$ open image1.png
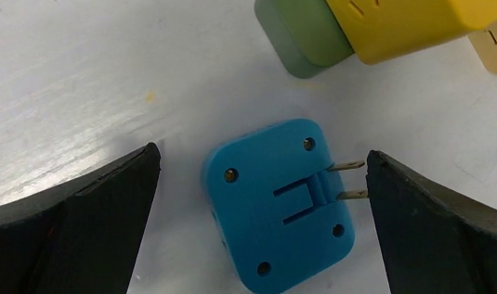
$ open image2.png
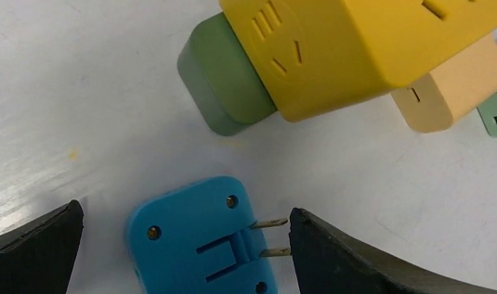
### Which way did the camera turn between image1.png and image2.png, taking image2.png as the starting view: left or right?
Left

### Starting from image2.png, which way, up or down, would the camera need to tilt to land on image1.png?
Down

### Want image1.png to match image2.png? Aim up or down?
Up

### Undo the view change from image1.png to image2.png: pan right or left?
Left

